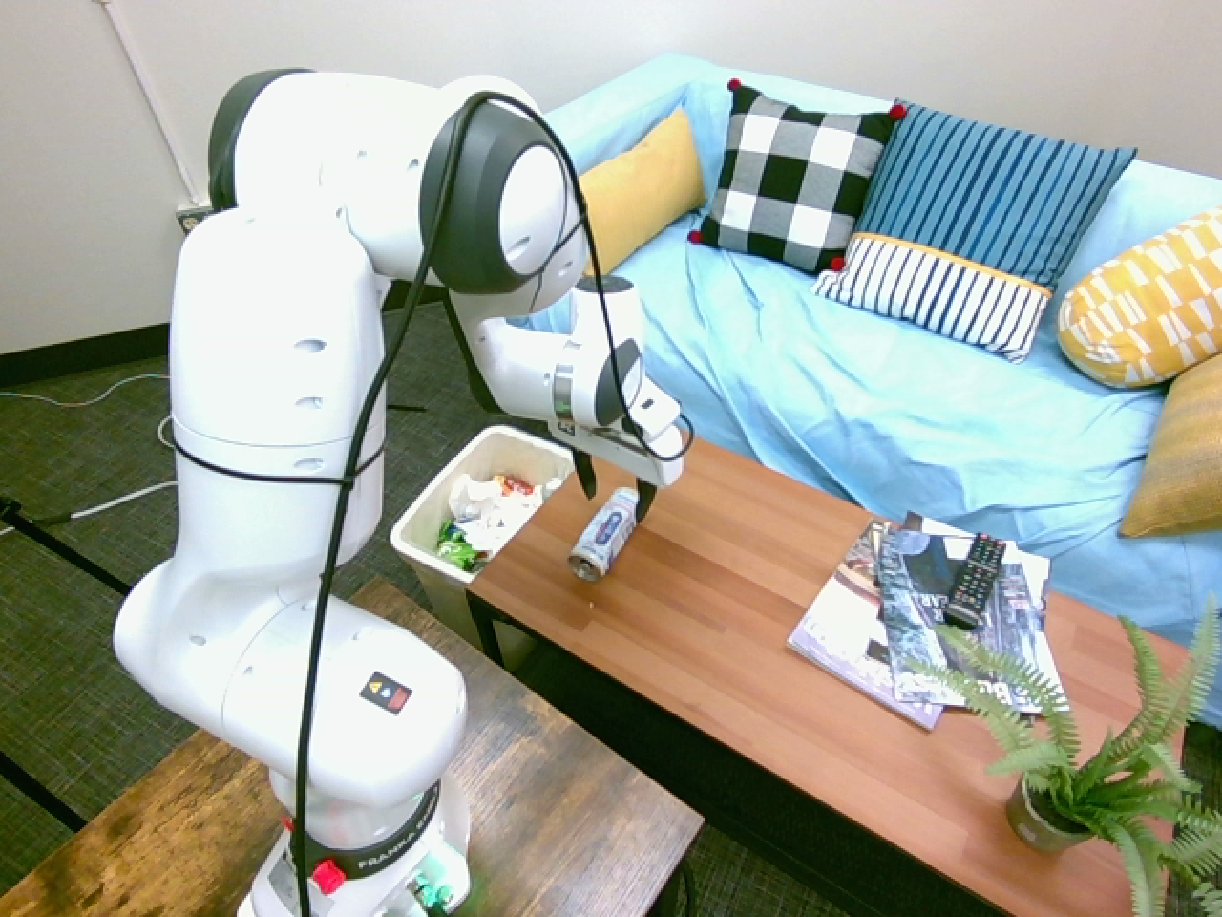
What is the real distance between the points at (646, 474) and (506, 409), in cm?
21.5
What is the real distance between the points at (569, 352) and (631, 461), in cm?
21.4
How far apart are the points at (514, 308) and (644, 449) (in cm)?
34.5
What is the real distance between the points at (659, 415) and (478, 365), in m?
0.233
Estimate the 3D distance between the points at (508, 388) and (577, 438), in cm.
21.7
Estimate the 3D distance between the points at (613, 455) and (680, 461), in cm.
8.9
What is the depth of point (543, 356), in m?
0.807
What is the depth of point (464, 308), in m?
0.691
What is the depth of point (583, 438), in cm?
100.9
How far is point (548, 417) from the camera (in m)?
0.835
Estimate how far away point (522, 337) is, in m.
0.827
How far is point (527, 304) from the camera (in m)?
0.633
